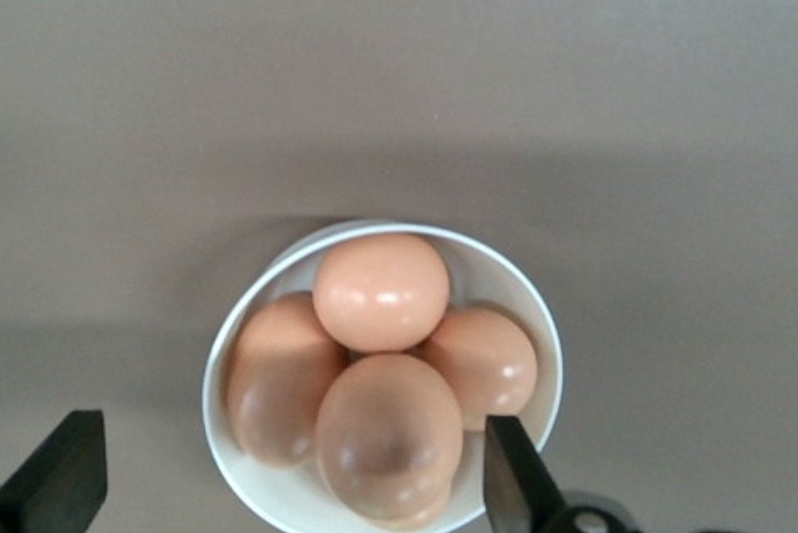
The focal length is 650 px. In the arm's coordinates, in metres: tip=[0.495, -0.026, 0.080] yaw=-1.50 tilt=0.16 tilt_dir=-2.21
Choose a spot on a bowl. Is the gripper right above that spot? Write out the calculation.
Bowl: pixel (292, 500)
Where the gripper would land: (290, 351)
Gap right in the image ≈ -0.001 m
Gap up in the image ≈ -0.058 m
Image right, in the arm's axes = (cos(yaw), sin(yaw)) = (cos(-1.50), sin(-1.50)) = (0.071, -0.997)
Image up, in the arm's axes = (-sin(yaw), cos(yaw)) = (0.997, 0.071)
Move = gap right × image right + gap up × image up = -0.001 × (0.071, -0.997) + (-0.058) × (0.997, 0.071) = (-0.058, -0.003) m
New position = tip + move = (0.495, -0.026) + (-0.058, -0.003) = (0.437, -0.029) m
Distance to move = √((-0.058)² + (-0.003)²) = 0.058 m
Lined up (within 0.02 m)? 0.058 ≥ 0.02, so no
